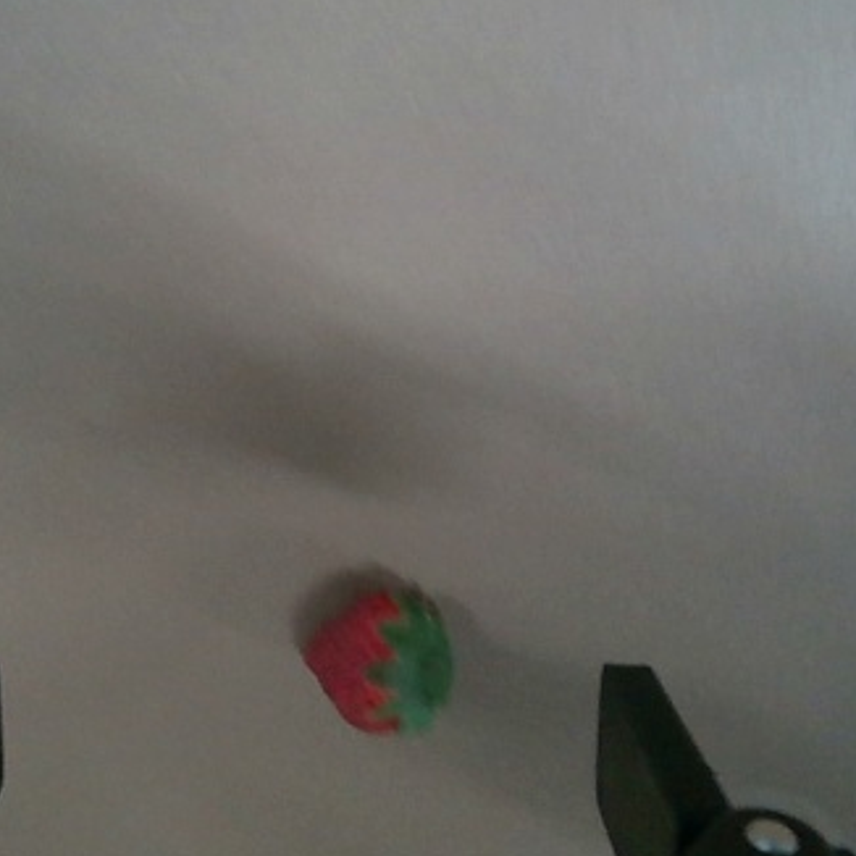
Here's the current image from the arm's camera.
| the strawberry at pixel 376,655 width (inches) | 1.2 |
